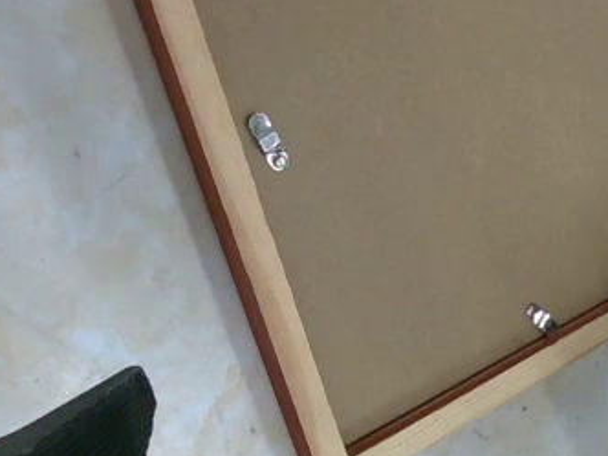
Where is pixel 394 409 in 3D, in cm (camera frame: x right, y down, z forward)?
(3.9, 7.8, 33.3)

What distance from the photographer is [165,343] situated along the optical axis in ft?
0.983

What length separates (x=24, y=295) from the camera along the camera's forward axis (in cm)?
27.9

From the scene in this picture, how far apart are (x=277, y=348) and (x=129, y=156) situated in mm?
88

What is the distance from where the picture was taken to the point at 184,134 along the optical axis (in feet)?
0.979

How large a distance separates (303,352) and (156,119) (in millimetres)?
102

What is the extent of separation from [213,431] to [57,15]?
0.524ft

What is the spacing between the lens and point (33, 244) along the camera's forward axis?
0.280m

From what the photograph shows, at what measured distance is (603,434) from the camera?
1.303 ft

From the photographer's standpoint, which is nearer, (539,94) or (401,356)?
(401,356)

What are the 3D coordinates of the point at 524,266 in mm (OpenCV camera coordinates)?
(103, 18, 361)

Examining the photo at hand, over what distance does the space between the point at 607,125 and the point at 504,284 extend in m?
0.099

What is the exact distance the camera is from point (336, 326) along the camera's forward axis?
0.324 meters

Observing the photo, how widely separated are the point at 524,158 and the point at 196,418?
18.6 cm

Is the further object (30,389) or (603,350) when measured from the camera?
(603,350)

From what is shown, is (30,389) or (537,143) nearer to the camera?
(30,389)

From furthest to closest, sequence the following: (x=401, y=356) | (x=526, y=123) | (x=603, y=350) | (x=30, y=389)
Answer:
(x=603, y=350) > (x=526, y=123) > (x=401, y=356) > (x=30, y=389)

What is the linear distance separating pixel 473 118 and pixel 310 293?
10.8cm

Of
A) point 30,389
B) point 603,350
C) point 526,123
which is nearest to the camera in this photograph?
point 30,389

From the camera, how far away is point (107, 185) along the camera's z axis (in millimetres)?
289

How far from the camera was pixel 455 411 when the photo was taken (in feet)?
1.104

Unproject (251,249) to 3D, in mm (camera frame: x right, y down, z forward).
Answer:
(-19, 9, 297)

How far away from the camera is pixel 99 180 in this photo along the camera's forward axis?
0.946 feet
